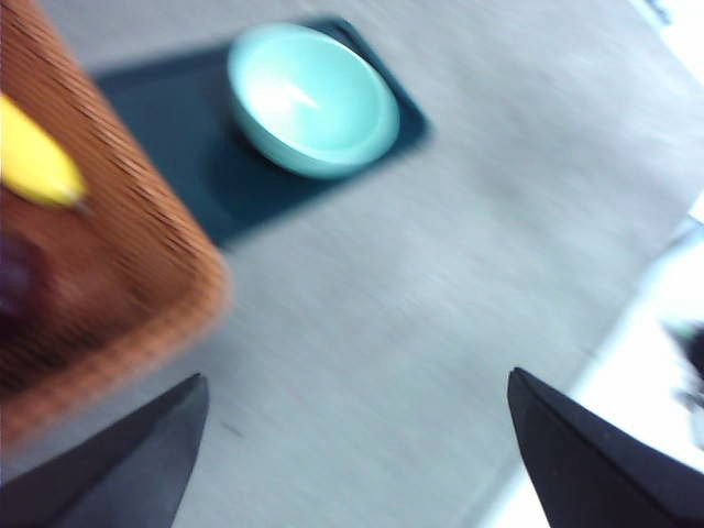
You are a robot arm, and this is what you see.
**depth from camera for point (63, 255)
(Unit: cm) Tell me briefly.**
Seen from the camera, point (63, 255) lies at a depth of 29.6 centimeters.

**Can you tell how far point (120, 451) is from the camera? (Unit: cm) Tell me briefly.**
The camera is separated from point (120, 451) by 8.6 centimeters.

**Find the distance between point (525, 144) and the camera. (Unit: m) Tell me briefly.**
In camera coordinates, point (525, 144) has a depth of 0.543 meters.

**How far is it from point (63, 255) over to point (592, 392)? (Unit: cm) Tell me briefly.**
The actual distance between point (63, 255) and point (592, 392) is close to 41.4 centimeters.

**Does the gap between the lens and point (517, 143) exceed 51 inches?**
No

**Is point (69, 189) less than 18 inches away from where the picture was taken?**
Yes

